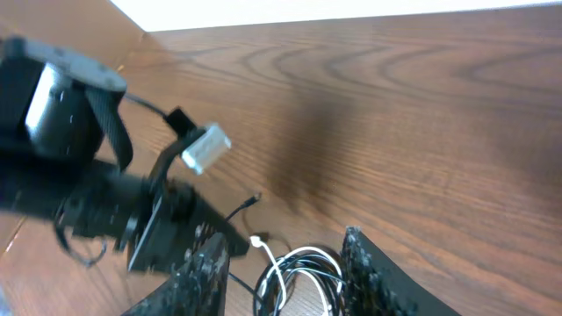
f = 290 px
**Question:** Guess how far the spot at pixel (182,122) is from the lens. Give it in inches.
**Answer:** 10.5 inches

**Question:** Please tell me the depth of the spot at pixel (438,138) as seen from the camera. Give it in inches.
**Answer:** 13.4 inches

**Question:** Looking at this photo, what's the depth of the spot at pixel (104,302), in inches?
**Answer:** 19.9 inches

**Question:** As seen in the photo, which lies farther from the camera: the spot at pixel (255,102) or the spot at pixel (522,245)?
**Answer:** the spot at pixel (255,102)

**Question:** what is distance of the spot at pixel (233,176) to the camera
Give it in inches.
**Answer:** 18.8 inches

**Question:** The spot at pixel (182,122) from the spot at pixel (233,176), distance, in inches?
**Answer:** 8.7 inches

